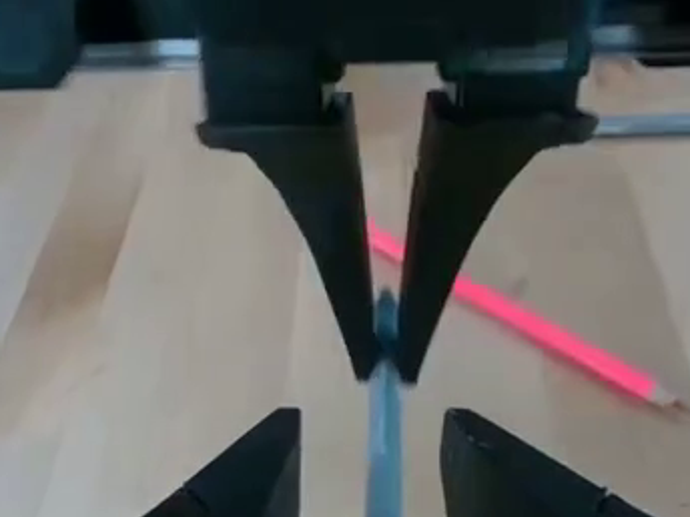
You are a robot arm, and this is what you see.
I need to move sideways to line up with the pink pencil near 516,319, and the move is six centimetres to the right.
The remaining forward travel before the fingers are even with the pink pencil near 516,319 is thirteen centimetres.
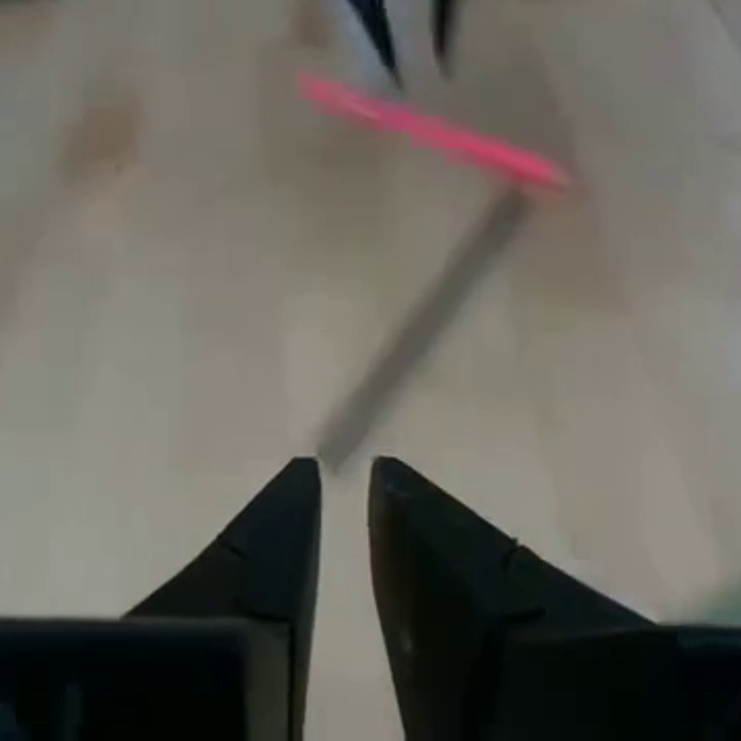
I need to move sideways to line up with the dark pencil near 422,328, and the move is five centimetres to the right.
The remaining forward travel before the fingers are even with the dark pencil near 422,328 is seventeen centimetres.
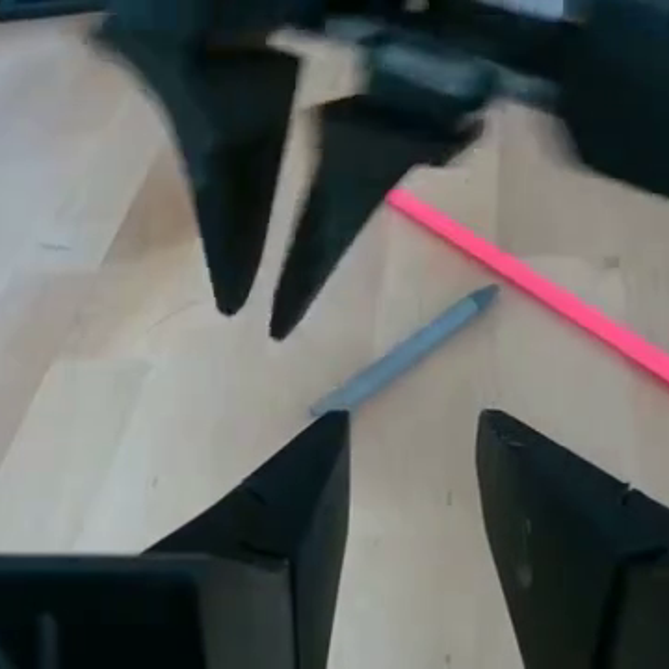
The remaining forward travel before the fingers are even with the grey stick near 402,354 is twelve centimetres.
